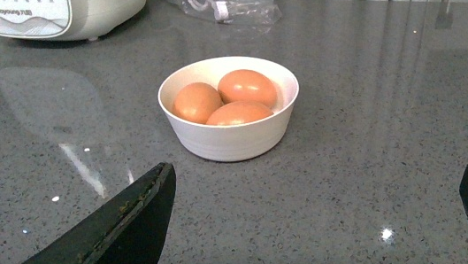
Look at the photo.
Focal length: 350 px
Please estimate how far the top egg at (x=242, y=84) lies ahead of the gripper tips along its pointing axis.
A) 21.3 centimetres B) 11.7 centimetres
A
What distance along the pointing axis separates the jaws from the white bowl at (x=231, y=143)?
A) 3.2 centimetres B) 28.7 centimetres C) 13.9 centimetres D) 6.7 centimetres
C
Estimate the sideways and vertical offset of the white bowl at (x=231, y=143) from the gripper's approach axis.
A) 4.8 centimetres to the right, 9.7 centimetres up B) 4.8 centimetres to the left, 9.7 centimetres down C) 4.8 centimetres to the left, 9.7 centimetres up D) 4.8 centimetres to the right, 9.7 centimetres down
B
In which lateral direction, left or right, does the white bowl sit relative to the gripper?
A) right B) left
B
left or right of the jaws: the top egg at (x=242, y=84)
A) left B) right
A
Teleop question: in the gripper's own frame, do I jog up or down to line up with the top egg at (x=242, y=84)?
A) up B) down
B
